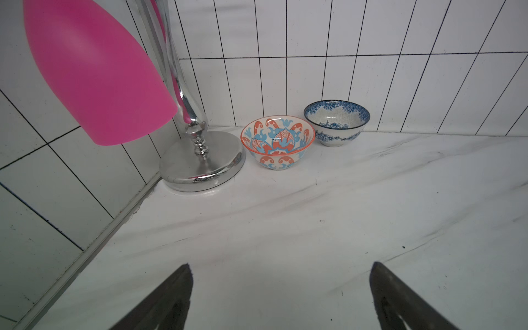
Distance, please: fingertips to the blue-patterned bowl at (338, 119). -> I estimate 34.4 centimeters.
